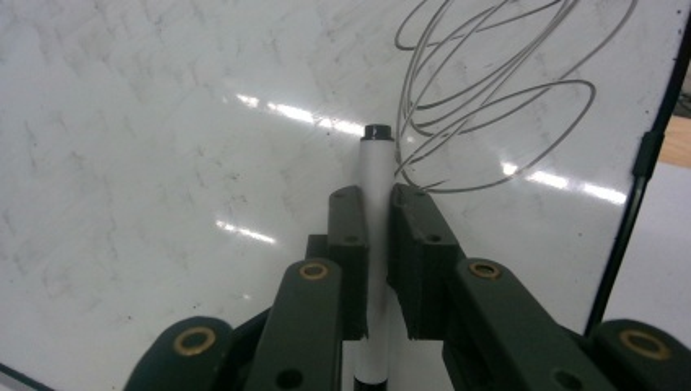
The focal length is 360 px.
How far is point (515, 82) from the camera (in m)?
0.10
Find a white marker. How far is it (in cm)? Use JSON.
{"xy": [377, 158], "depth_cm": 9.1}
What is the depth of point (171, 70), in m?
0.13
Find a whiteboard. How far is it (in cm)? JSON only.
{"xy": [188, 106], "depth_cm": 12.7}
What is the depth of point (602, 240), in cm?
9.8
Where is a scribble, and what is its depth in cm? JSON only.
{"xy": [452, 106], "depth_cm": 10.6}
